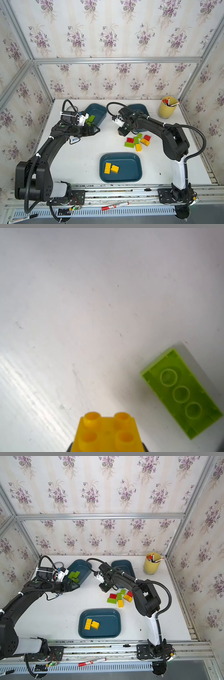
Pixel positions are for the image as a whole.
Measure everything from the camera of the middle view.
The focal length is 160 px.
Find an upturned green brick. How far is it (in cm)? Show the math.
Position in the image: (181, 393)
Edges: (155, 359), (207, 427)
Span in the image = √((207 - 155)² + (427 - 359)²) = 86 px
Real span ≈ 6.6 cm
Distance = focal length × real span / span in the image = 160 × 6.6 / 86 = 12.3 cm
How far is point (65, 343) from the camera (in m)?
0.14
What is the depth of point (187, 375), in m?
0.12
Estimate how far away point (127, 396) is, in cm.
13.9
